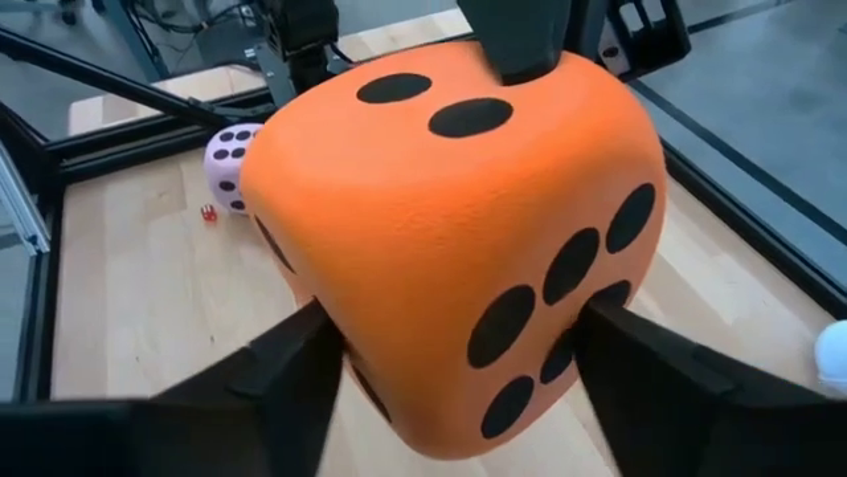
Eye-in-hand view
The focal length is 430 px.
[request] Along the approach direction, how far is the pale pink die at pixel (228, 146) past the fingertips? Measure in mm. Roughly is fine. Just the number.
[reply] 381
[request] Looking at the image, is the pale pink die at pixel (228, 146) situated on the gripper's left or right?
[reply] left
